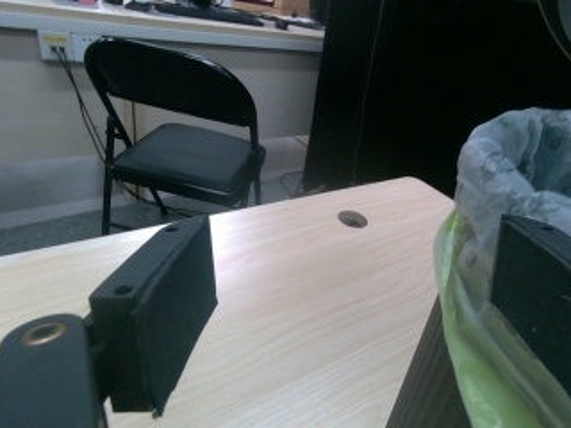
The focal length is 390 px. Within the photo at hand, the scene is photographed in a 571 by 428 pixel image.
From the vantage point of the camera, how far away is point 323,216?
2.016 feet

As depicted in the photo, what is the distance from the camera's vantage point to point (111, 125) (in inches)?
45.56

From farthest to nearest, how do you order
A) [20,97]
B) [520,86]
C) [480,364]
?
1. [20,97]
2. [520,86]
3. [480,364]

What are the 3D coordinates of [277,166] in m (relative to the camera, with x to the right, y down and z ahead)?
(-0.040, -0.261, 2.151)

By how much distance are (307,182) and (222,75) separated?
0.941m

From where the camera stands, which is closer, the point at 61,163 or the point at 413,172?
the point at 413,172

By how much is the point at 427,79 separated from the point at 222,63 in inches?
32.00

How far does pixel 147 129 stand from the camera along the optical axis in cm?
154.8

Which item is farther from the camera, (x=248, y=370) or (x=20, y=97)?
(x=20, y=97)

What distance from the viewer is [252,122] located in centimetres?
100.6

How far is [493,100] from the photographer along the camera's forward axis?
126.8 centimetres

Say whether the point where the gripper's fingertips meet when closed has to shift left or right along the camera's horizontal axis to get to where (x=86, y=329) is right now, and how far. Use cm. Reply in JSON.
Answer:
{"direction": "left", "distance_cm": 5.0}

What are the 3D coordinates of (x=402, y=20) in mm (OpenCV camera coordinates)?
(455, -752, 1464)

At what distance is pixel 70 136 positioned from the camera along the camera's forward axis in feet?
4.722

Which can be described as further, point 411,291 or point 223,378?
point 411,291

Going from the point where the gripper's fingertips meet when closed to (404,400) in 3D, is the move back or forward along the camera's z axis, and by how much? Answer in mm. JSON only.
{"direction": "forward", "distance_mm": 141}

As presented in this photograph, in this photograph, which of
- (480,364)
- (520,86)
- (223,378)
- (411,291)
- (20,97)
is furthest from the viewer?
(20,97)

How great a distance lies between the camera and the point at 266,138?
6.184ft

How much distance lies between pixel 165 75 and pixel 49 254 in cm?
62.7

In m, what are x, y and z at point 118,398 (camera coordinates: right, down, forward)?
(-0.028, 0.031, 0.067)

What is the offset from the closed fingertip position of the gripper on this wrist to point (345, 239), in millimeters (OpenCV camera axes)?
(71, 31, 457)

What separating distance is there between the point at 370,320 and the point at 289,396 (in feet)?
0.453

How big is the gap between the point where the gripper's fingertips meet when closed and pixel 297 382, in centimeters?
29.1

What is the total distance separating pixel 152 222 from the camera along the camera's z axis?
5.308ft

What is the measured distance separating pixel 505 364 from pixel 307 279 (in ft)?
1.188

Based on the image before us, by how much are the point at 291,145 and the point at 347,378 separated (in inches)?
72.72

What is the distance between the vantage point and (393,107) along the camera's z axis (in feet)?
5.346
